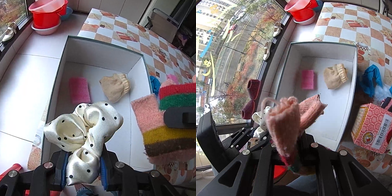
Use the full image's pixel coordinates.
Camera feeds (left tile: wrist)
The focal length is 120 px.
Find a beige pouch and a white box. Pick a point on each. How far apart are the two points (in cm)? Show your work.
Beige pouch: at (115, 87), depth ≈ 28.8 cm
White box: at (139, 81), depth ≈ 28.4 cm
Gap across the image ≈ 7.0 cm
Depth gap = 28.8 − 28.4 = 0.4 cm
Total distance = √(gap across the image² + depth gap²) = √(7.0² + 0.4²) = 7.0 cm
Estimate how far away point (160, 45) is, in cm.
46.0
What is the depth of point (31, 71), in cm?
91.8
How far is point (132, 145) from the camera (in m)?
0.28
